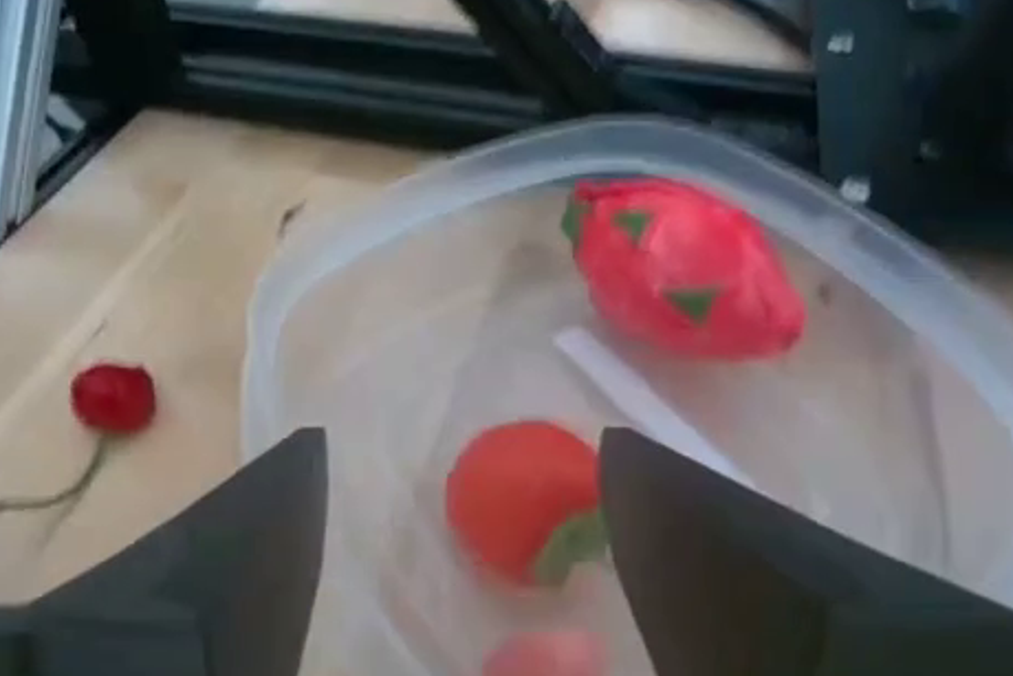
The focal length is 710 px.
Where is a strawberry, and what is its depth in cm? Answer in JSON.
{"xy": [681, 267], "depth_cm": 19.7}
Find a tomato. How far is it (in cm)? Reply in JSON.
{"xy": [520, 492], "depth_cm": 16.6}
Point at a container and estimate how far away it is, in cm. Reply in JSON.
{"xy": [941, 371], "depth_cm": 22.5}
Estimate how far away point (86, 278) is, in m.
0.276
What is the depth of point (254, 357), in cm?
23.6
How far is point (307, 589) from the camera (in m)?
0.090
